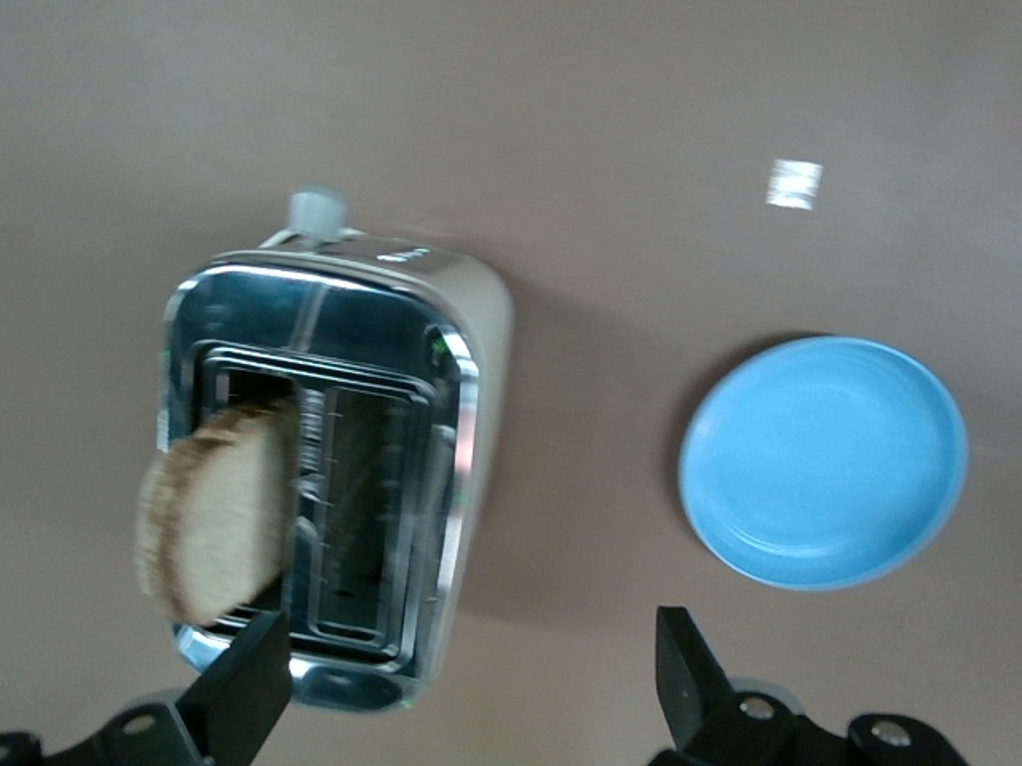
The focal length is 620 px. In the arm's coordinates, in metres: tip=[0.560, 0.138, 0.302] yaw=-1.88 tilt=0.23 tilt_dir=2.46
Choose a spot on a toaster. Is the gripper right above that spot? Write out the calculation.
Toaster: at (385, 334)
Where the gripper would land: (536, 350)
Offset right in the picture ≈ -0.057 m
Offset up in the picture ≈ 0.051 m
Picture right, in the arm's axes = (cos(yaw), sin(yaw)) = (cos(-1.88), sin(-1.88)) = (-0.304, -0.953)
Picture up, in the arm's axes = (-sin(yaw), cos(yaw)) = (0.953, -0.304)
Move = offset right × picture right + offset up × picture up = -0.057 × (-0.304, -0.953) + 0.051 × (0.953, -0.304) = (0.066, 0.039) m
Target = tip + move = (0.560, 0.138) + (0.066, 0.039) = (0.626, 0.177) m
Distance to move = √(0.066² + 0.039²) = 0.077 m
Lined up (within 0.02 m)? 0.077 ≥ 0.02, so no
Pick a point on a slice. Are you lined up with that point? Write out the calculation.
Slice: at (214, 503)
Where the gripper would land: (536, 350)
Offset right in the picture ≈ -0.132 m
Offset up in the picture ≈ -0.019 m
Picture right, in the arm's axes = (cos(yaw), sin(yaw)) = (cos(-1.88), sin(-1.88)) = (-0.304, -0.953)
Picture up, in the arm's axes = (-sin(yaw), cos(yaw)) = (0.953, -0.304)
Move = offset right × picture right + offset up × picture up = -0.132 × (-0.304, -0.953) + (-0.019) × (0.953, -0.304) = (0.022, 0.132) m
Target = tip + move = (0.560, 0.138) + (0.022, 0.132) = (0.582, 0.270) m
Distance to move = √(0.022² + 0.132²) = 0.134 m
Lined up (within 0.02 m)? 0.134 ≥ 0.02, so no
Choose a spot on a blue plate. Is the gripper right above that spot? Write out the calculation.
Blue plate: at (821, 471)
Where the gripper would land: (536, 350)
Offset right in the picture ≈ 0.214 m
Offset up in the picture ≈ -0.092 m
Picture right, in the arm's axes = (cos(yaw), sin(yaw)) = (cos(-1.88), sin(-1.88)) = (-0.304, -0.953)
Picture up, in the arm's axes = (-sin(yaw), cos(yaw)) = (0.953, -0.304)
Move = offset right × picture right + offset up × picture up = 0.214 × (-0.304, -0.953) + (-0.092) × (0.953, -0.304) = (-0.153, -0.176) m
Target = tip + move = (0.560, 0.138) + (-0.153, -0.176) = (0.407, -0.038) m
Distance to move = √((-0.153)² + (-0.176)²) = 0.233 m
Lined up (within 0.02 m)? 0.233 ≥ 0.02, so no
